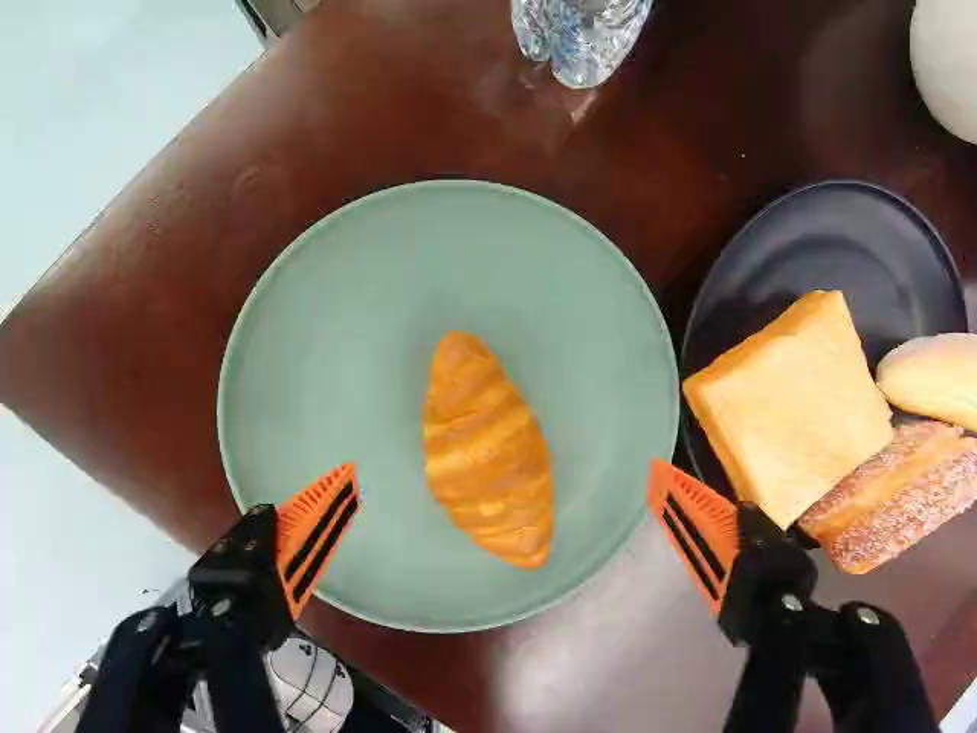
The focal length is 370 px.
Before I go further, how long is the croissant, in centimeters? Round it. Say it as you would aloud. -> twelve centimetres
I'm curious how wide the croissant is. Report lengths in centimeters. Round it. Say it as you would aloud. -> six centimetres
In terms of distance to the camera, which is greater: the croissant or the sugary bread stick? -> the sugary bread stick
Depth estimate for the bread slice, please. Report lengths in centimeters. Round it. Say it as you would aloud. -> twenty-one centimetres
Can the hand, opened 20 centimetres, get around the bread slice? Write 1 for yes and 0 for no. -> 1
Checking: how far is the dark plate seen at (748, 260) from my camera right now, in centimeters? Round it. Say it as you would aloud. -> twenty-three centimetres
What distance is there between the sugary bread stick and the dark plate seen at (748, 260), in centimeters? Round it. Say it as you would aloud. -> seventeen centimetres
